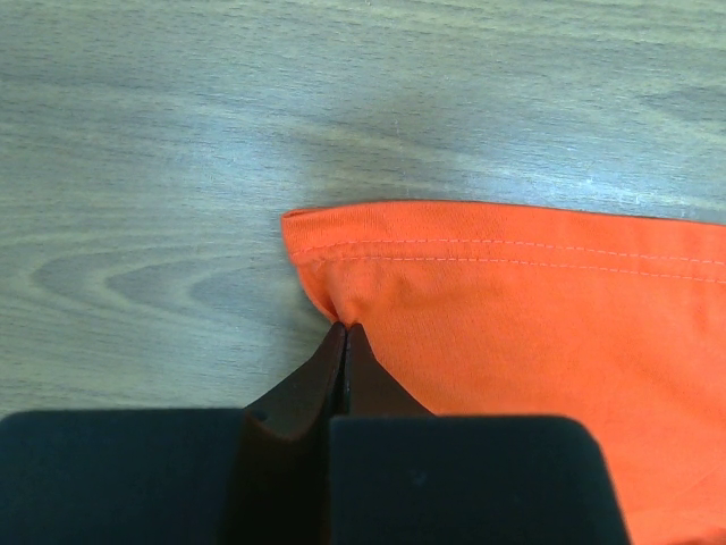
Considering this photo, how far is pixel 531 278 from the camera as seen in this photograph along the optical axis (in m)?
0.148

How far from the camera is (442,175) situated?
14.2 centimetres

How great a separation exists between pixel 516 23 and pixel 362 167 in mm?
63

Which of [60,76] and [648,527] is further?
[648,527]

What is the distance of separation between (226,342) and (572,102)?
0.137 m

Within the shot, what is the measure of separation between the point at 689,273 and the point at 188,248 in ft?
0.552

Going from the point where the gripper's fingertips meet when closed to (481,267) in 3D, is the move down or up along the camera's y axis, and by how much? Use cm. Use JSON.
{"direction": "up", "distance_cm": 2.2}

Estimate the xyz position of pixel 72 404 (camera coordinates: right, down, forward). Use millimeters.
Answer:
(-104, 45, 155)

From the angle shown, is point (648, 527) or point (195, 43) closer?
point (195, 43)

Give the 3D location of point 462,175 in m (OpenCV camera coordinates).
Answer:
(0.031, -0.033, 0.142)

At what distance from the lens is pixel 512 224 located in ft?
0.476

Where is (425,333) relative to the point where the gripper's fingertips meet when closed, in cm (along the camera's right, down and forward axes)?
(2.7, 0.0, 0.2)

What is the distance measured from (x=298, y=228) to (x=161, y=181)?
0.149ft

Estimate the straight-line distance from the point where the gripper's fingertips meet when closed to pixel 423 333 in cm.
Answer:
2.6

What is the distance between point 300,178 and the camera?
14.0cm

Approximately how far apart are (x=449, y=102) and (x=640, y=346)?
106 millimetres

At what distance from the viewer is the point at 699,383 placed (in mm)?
156

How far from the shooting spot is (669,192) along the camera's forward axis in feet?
0.479

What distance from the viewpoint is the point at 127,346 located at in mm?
151

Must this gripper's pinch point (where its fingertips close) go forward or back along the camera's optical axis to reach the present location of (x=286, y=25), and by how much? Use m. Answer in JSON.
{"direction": "back", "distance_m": 0.019}

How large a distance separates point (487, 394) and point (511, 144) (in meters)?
0.085

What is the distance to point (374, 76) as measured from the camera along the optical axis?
0.441 feet

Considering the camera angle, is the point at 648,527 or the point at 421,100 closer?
the point at 421,100

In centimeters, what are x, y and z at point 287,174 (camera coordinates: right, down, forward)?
(-2.5, -3.3, 14.0)

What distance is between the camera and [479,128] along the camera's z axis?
0.456 feet
